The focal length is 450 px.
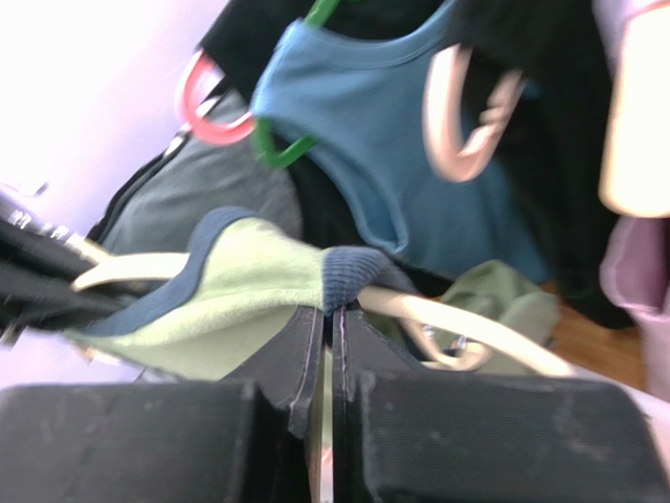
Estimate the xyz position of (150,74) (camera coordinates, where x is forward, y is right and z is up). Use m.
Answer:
(0.728, -0.304, 0.290)

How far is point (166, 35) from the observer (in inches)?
28.73

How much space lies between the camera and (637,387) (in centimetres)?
50.1

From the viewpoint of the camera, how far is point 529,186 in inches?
12.96

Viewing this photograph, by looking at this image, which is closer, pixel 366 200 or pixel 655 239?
pixel 655 239

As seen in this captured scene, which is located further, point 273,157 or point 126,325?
point 273,157

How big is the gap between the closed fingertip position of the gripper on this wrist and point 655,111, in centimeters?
13.8

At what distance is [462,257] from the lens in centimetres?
54.0

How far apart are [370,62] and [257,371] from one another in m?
0.327

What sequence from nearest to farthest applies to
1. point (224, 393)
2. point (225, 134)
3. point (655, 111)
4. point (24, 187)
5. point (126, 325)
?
1. point (224, 393)
2. point (655, 111)
3. point (126, 325)
4. point (225, 134)
5. point (24, 187)

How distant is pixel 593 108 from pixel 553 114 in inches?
2.53

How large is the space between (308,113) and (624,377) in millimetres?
459

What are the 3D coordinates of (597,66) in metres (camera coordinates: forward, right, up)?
(0.360, 0.210, 0.148)

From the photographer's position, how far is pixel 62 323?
29.0cm

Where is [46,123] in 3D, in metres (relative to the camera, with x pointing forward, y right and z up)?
(0.661, -0.432, 0.192)

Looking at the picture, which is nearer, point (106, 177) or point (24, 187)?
point (24, 187)

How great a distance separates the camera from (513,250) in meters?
0.563

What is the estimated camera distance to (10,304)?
275 mm

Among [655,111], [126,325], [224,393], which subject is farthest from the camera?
[126,325]

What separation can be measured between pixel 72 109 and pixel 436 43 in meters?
0.568

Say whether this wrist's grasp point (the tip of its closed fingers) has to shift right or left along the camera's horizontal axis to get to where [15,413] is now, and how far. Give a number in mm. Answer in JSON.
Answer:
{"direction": "left", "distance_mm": 21}

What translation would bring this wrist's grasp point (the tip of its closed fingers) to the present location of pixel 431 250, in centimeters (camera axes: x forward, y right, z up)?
(37.2, 11.5, 1.7)

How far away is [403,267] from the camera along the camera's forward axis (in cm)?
56.3

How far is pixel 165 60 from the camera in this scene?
740mm

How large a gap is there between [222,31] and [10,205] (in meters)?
0.202

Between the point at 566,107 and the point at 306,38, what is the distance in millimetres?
203

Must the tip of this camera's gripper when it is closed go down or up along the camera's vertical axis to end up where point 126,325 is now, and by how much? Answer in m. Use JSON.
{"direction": "down", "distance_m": 0.023}
